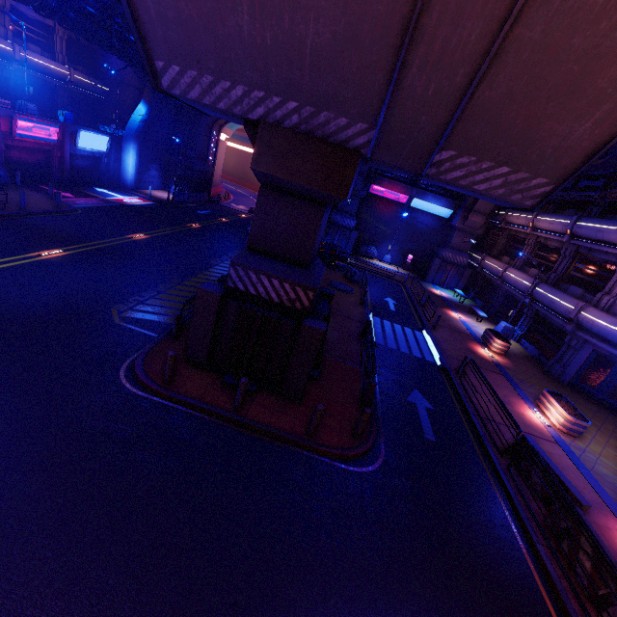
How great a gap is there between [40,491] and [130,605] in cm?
278

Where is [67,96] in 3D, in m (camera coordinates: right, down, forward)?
(-23.95, -21.07, 30.72)

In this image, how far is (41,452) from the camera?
6.47 m

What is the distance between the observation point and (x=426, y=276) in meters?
34.3

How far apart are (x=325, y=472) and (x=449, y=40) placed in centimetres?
955

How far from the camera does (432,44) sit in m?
5.43

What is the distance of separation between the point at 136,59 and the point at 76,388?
981 inches

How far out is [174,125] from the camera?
35.1m

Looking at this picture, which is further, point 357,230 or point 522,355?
point 357,230

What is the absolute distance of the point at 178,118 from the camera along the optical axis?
34.8 metres

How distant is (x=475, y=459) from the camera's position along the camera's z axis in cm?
1033

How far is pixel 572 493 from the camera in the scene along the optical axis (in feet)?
28.3

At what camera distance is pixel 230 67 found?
271 inches

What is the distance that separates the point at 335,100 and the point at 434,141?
2.39 meters

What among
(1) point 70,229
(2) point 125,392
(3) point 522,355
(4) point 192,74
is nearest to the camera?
(4) point 192,74

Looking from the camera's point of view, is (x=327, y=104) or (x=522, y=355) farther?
(x=522, y=355)

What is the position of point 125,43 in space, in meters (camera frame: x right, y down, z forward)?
(-13.02, -18.86, 21.98)

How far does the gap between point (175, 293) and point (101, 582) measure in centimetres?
1136

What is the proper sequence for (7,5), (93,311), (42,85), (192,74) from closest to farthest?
(192,74) < (93,311) < (7,5) < (42,85)

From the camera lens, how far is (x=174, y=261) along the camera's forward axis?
59.8 feet

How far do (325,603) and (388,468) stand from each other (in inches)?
154

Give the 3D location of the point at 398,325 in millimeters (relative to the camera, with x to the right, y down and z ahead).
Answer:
(5766, 1079, 19734)

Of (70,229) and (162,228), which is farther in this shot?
(162,228)
